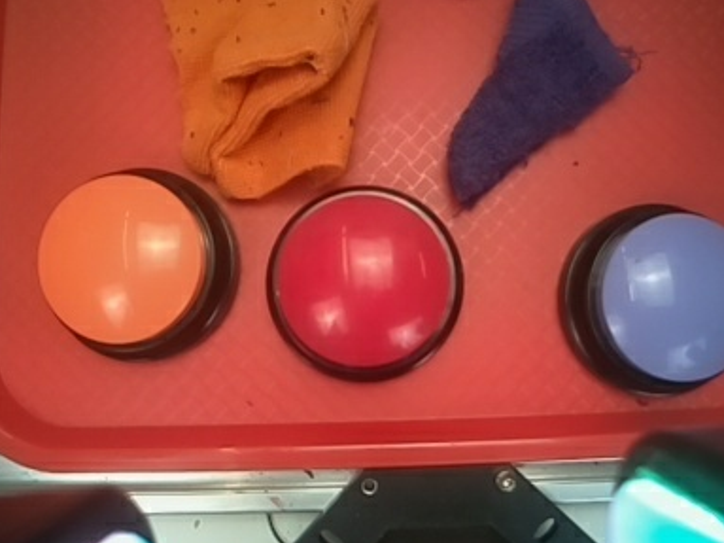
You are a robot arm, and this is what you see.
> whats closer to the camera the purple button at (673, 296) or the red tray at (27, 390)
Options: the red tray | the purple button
the purple button
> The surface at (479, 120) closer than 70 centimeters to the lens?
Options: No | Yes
Yes
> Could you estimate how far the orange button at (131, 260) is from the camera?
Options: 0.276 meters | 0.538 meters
0.276 meters
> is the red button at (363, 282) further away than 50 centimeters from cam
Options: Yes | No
No
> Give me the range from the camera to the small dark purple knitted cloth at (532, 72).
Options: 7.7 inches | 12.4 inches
12.4 inches
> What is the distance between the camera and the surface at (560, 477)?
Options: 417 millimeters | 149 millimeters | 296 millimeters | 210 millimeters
296 millimeters
